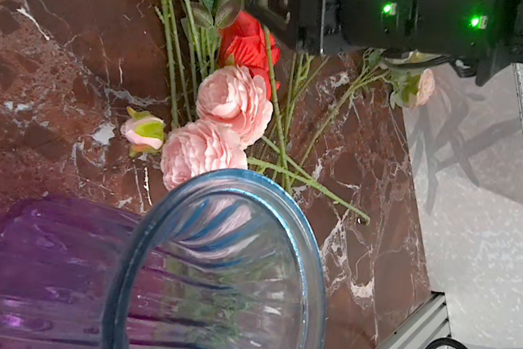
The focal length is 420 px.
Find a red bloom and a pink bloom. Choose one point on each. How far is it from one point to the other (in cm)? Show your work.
Red bloom: at (243, 39), depth ≈ 39.7 cm
Pink bloom: at (235, 93), depth ≈ 35.9 cm
Difference in the image plane ≈ 5.6 cm
Depth difference = 39.7 - 35.9 = 3.8 cm
Straight-line distance = sqrt(difference in the image plane^2 + depth difference^2) = sqrt(5.6^2 + 3.8^2) = 6.8 cm
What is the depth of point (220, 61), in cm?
41.3
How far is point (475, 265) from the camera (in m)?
0.76
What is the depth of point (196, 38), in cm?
39.6
